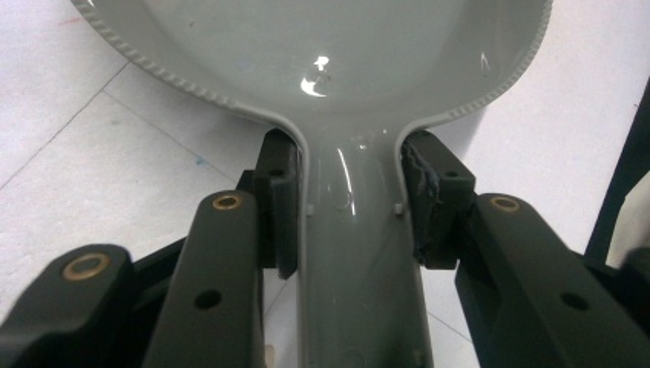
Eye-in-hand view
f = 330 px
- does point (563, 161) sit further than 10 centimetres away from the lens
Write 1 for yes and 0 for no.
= 1
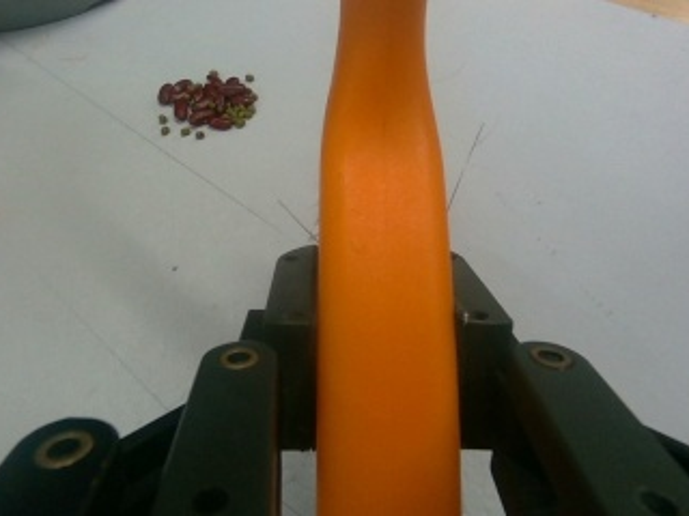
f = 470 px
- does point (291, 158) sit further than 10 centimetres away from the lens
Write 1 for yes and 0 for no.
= 1
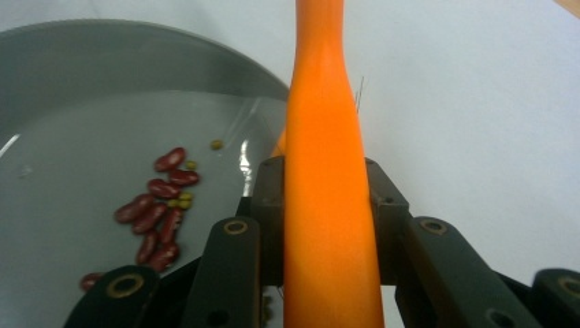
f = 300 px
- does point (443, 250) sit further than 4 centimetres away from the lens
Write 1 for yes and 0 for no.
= 1
